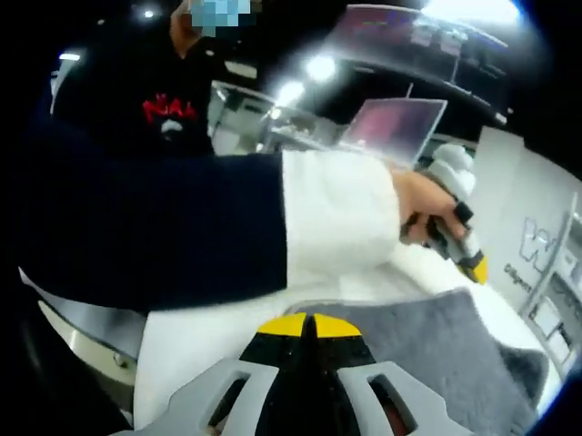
point-to-point distance pixel (436, 143)–pixel (451, 120) (m) ... 0.706
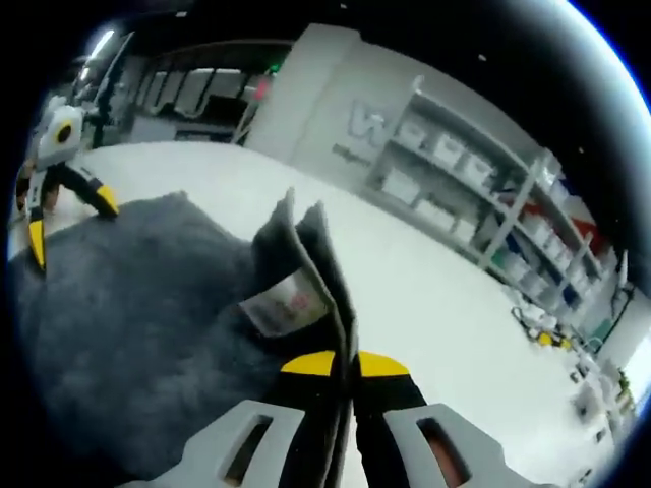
point-to-point distance pixel (340, 221)–pixel (438, 82) (m) ... 2.738
